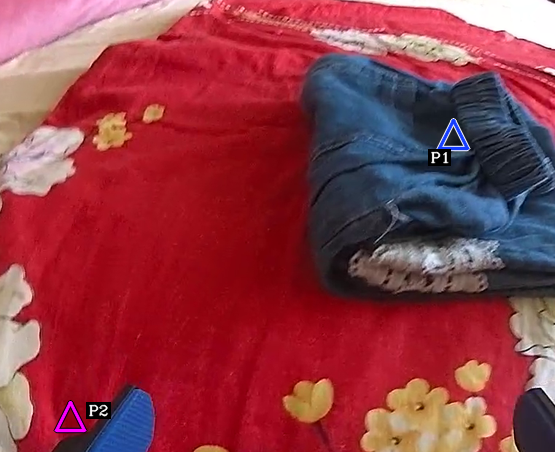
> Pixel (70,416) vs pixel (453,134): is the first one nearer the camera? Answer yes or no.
yes
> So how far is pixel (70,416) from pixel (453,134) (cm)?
25.0
